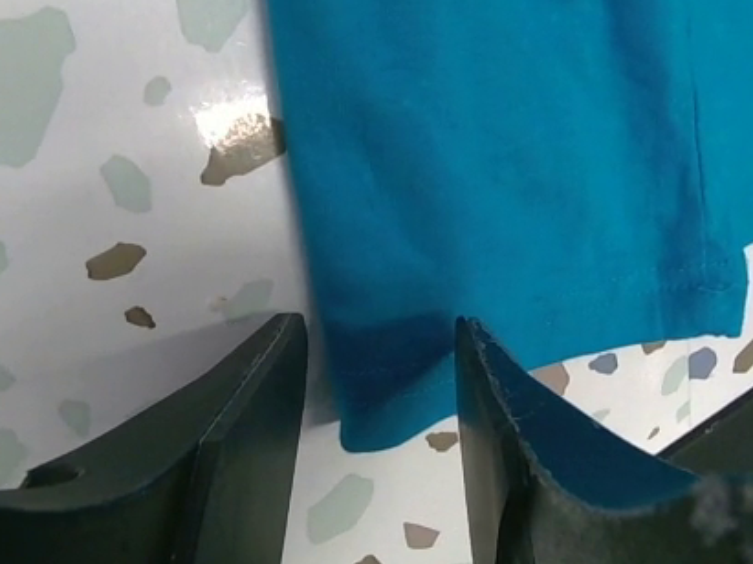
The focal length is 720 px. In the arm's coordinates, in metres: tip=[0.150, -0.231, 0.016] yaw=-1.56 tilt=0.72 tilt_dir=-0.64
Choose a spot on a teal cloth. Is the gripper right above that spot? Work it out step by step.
Teal cloth: pixel (545, 112)
Where the gripper would land: (362, 315)
Gap right in the picture ≈ 0.045 m
Gap up in the picture ≈ 0.041 m
Picture right, in the arm's axes = (cos(yaw), sin(yaw)) = (cos(-1.56), sin(-1.56)) = (0.011, -1.000)
Picture up, in the arm's axes = (-sin(yaw), cos(yaw)) = (1.000, 0.011)
Move = gap right * picture right + gap up * picture up = 0.045 * (0.011, -1.000) + 0.041 * (1.000, 0.011) = (0.041, -0.045) m
Goal = tip + move = (0.150, -0.231) + (0.041, -0.045) = (0.191, -0.276) m
Length of the move = sqrt(0.041^2 + (-0.045)^2) = 0.061 m
Lined up (within 0.02 m)? 0.061 >= 0.02, so no
